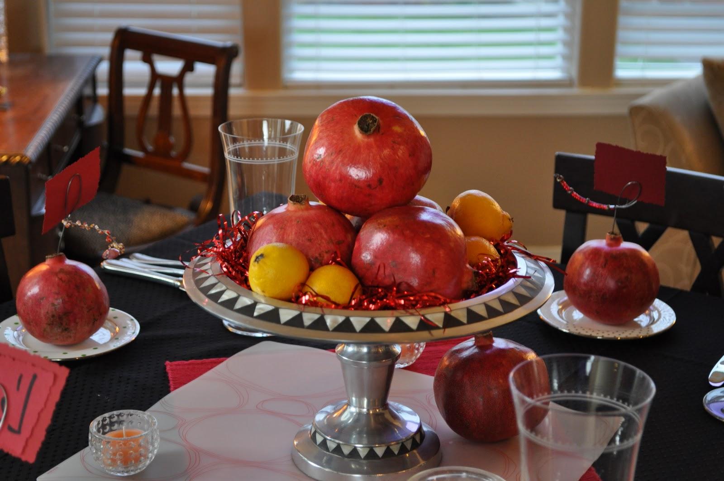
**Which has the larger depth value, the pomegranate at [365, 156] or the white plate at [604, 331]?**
the white plate

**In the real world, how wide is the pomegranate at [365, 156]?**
approx. 0.10 m

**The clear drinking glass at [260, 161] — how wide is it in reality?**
approx. 0.08 m

